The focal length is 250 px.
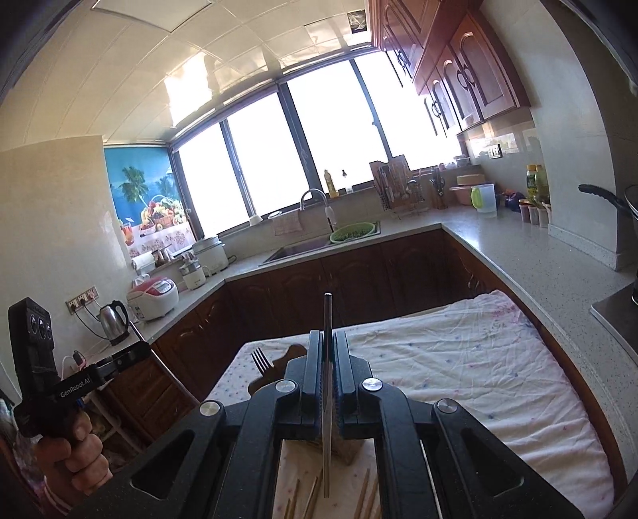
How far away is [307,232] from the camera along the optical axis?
192.8cm

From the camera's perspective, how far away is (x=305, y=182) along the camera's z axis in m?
2.01

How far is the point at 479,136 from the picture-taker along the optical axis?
1.27 meters

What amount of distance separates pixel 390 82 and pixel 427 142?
61.3 cm

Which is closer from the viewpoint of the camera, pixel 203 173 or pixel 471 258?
pixel 471 258

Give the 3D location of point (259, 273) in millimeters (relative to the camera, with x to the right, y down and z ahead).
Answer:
(-415, -5, 1540)

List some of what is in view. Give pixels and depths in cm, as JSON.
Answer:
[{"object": "metal fork", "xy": [261, 359], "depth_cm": 37.3}]

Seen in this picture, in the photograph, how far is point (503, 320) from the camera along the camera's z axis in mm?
446

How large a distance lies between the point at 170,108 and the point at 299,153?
1.26 meters

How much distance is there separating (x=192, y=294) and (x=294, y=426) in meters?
1.68

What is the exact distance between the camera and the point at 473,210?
1222 millimetres

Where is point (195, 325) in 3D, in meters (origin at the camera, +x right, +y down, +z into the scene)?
(-0.752, 0.299, 1.271)

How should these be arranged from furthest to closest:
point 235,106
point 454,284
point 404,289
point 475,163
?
point 235,106, point 475,163, point 404,289, point 454,284

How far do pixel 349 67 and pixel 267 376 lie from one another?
2.29 m

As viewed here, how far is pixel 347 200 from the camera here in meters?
1.79

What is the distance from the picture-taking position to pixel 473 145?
1.46 m

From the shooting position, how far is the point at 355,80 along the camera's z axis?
5.202ft

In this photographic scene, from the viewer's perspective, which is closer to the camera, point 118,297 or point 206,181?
point 118,297
